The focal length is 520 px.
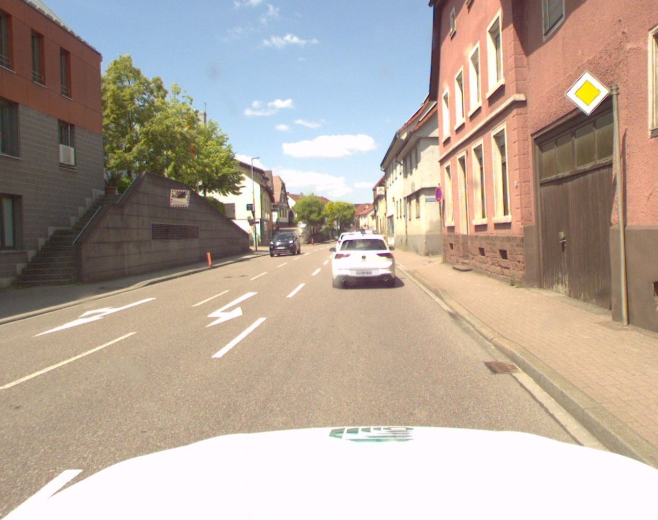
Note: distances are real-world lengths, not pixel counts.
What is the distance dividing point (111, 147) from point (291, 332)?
78.5 feet

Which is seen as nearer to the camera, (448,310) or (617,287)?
(617,287)

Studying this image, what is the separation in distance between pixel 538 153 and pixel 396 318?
15.8ft

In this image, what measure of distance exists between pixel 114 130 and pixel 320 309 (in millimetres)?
24680

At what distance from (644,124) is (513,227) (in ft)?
18.2

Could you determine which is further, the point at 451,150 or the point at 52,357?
the point at 451,150

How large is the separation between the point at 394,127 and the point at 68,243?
1992 centimetres

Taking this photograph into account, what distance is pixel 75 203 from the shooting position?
2114 cm

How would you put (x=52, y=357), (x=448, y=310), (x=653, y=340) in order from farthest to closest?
(x=448, y=310)
(x=52, y=357)
(x=653, y=340)

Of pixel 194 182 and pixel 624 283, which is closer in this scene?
pixel 624 283

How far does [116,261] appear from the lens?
19860 mm

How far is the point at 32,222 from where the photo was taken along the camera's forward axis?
18.3m

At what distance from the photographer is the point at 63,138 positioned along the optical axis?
20973mm

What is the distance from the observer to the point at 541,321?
293 inches

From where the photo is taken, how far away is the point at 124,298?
1435 cm

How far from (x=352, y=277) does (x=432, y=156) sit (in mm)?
13298

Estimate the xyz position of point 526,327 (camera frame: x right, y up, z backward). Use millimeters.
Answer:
(2792, -927, -7170)

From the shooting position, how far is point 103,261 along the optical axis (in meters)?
18.8

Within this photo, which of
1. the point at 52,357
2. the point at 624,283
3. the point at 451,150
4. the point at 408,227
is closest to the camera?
the point at 624,283

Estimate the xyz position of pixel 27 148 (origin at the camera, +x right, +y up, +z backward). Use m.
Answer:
(-10.04, 3.73, -18.02)

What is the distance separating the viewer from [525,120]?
10895mm

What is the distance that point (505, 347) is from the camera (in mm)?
6212

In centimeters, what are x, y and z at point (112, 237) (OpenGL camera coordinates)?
(-781, 85, -1955)
